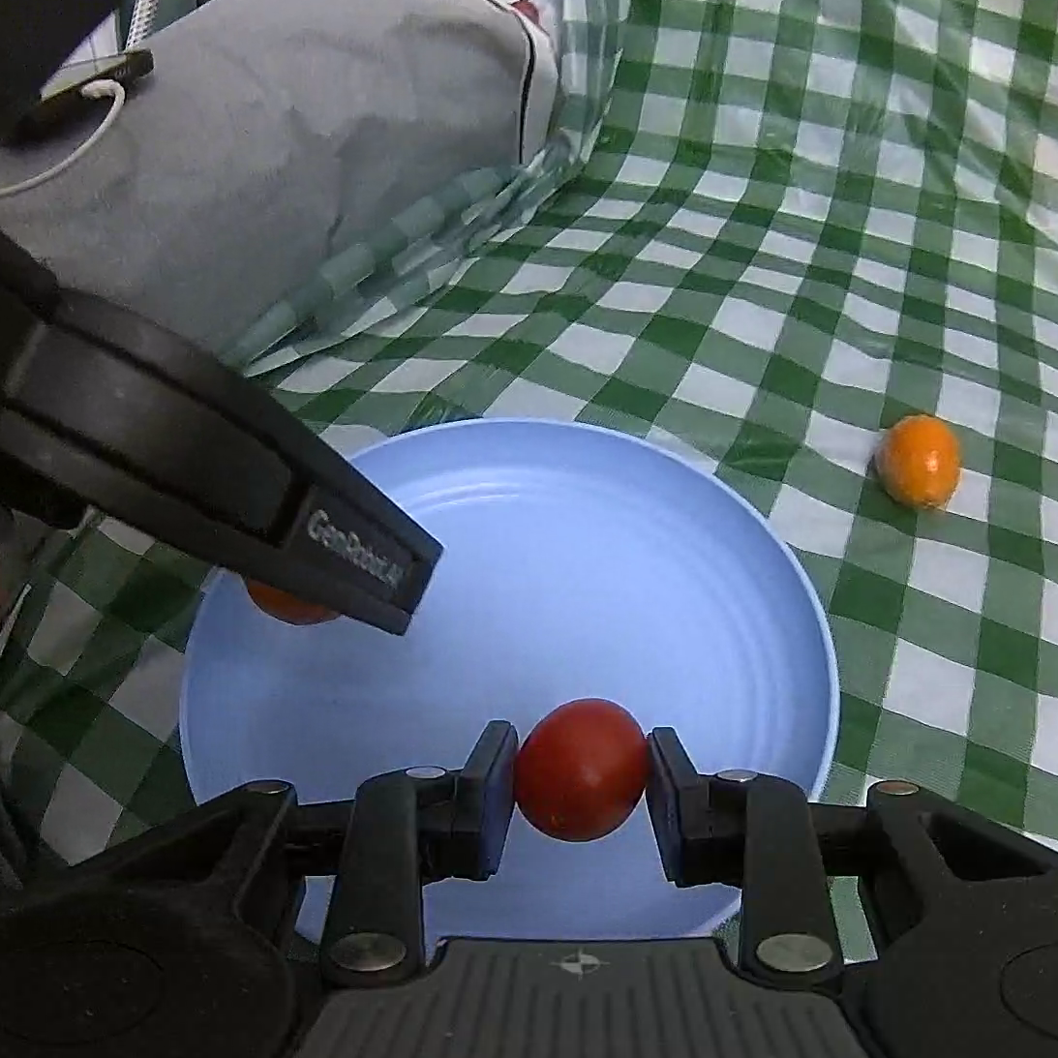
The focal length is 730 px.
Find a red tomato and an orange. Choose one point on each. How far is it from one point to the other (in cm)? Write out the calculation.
Red tomato: pixel (580, 772), depth ≈ 12.9 cm
Orange: pixel (919, 454), depth ≈ 27.9 cm
Offset across the image ≈ 16.5 cm
Depth offset = 27.9 - 12.9 = 15.0 cm
Straight-line distance = sqrt(offset across the image^2 + depth offset^2) = sqrt(16.5^2 + 15.0^2) = 22.3 cm
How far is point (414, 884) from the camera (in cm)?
7.0
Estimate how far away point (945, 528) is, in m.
0.28
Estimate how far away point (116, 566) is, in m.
0.24
